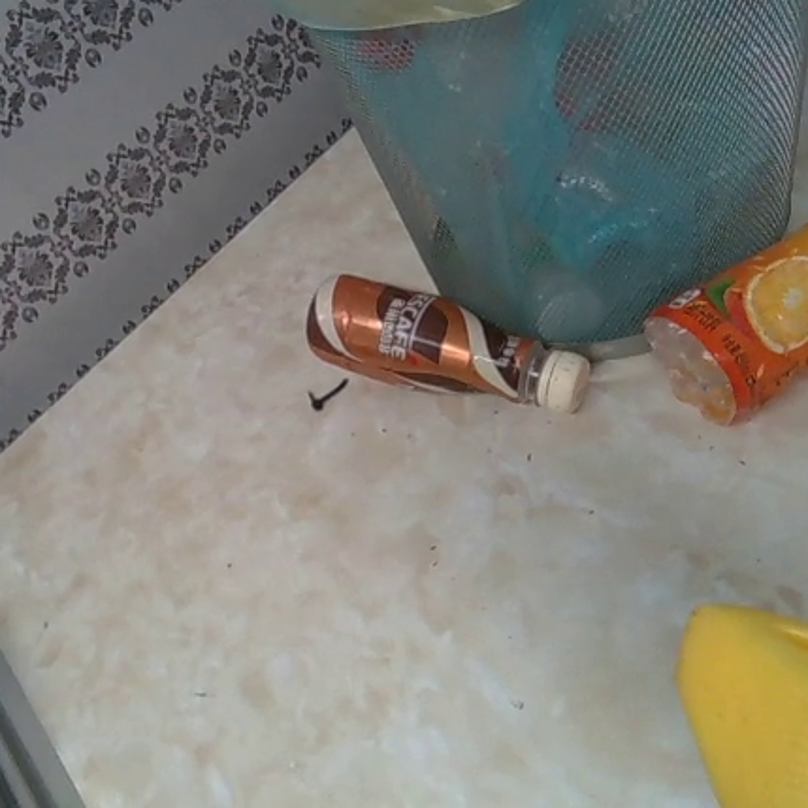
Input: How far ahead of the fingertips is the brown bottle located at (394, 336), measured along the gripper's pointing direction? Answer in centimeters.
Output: 31.9 centimeters
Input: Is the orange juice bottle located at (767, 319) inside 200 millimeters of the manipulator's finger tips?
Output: no
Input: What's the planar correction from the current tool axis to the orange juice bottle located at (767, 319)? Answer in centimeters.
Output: right by 20.5 centimeters, then down by 5.2 centimeters
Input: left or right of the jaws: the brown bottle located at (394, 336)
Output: right
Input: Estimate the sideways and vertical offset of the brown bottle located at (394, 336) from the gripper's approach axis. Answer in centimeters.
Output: right by 4.9 centimeters, then down by 9.7 centimeters
